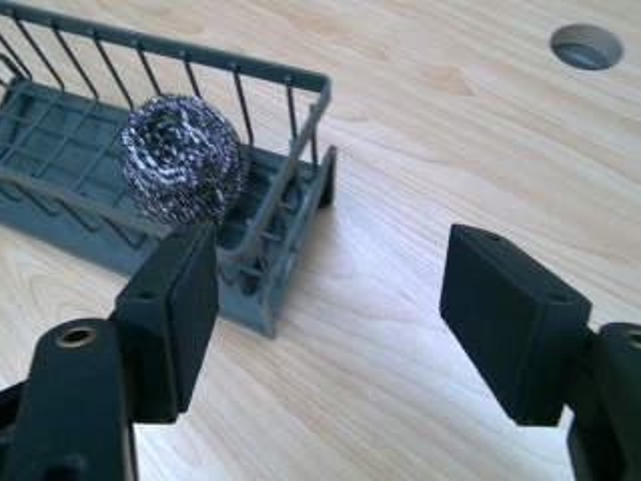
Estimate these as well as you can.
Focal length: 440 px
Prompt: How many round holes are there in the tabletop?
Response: One hole

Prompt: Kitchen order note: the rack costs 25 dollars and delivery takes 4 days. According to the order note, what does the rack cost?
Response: The rack costs 25 dollars.

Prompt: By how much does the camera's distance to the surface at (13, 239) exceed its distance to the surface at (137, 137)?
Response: Around 0.088 meters deeper.

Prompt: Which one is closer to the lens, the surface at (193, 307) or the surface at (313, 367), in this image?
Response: That would be the surface at (193, 307).

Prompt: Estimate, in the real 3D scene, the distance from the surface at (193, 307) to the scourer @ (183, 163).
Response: The distance is about 0.111 meters.

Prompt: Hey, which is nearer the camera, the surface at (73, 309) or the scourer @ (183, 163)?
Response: It looks like the scourer @ (183, 163) is nearer.

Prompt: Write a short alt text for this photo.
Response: An open black gripper above a light wooden table, beside a dark rack with a shiny metal scourer in it.

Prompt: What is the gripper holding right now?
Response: The gripper isn't holding anything; its jaws are open and empty.

